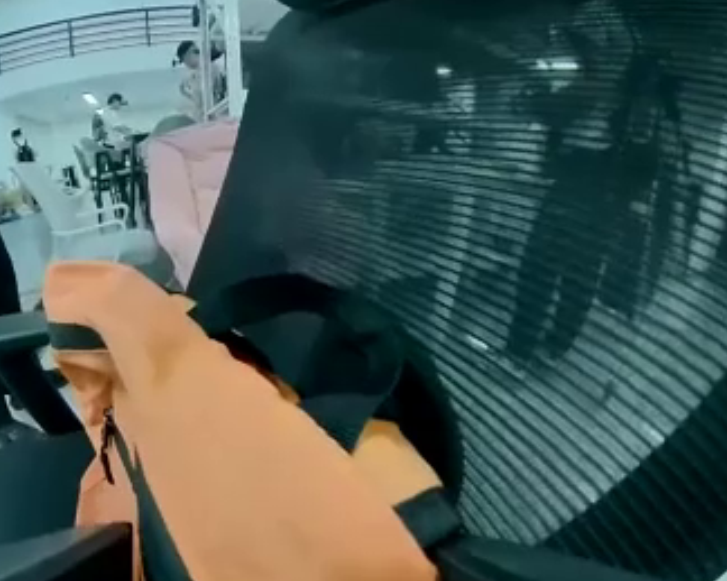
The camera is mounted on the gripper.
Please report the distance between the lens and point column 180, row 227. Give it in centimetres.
96.7 centimetres.

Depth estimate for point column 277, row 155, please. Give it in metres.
0.314 metres.

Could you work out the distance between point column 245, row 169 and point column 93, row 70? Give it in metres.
7.686 metres.

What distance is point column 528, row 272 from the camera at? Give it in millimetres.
158 millimetres.

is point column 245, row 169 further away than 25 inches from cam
No.

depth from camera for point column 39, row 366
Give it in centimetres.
30.7 centimetres.

